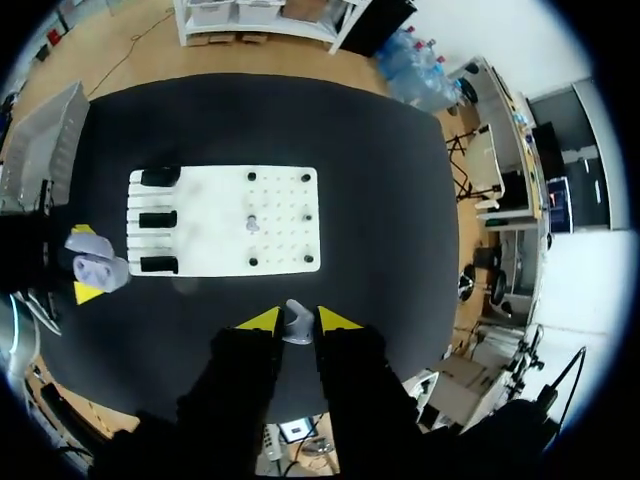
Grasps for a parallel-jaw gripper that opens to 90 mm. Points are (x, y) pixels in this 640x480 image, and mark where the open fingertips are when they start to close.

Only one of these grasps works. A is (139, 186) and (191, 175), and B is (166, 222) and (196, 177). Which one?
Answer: A

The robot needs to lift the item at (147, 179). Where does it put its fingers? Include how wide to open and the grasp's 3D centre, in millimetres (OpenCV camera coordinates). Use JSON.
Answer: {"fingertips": [[162, 195], [166, 164]], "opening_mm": 47, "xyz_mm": [-202, -76, 243]}

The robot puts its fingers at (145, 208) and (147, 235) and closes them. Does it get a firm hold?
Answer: Yes

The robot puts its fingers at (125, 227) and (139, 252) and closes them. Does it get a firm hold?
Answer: No

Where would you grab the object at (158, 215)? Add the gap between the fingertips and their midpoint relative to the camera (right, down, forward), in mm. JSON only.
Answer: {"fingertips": [[161, 205], [161, 235]], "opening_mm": 41, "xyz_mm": [-202, -18, 244]}

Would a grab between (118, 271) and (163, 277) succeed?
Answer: No

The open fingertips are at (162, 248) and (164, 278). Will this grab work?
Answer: Yes

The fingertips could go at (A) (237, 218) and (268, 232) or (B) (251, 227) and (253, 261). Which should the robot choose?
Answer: A

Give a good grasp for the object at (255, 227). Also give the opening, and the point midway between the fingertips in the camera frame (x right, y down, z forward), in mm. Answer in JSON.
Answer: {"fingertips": [[238, 223], [265, 223]], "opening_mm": 37, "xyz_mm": [-75, -13, 281]}

